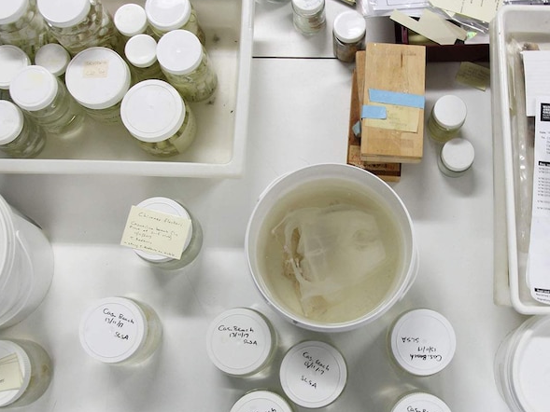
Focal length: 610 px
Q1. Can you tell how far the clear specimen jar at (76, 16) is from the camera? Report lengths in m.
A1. Approx. 0.756 m.

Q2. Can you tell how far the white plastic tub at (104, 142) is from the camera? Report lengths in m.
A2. Approx. 0.869 m.

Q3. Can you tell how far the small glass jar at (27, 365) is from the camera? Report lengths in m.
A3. Approx. 0.754 m.

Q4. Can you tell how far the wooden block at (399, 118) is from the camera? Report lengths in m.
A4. Approx. 0.768 m.

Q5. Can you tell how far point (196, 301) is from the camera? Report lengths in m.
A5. Approx. 0.832 m.

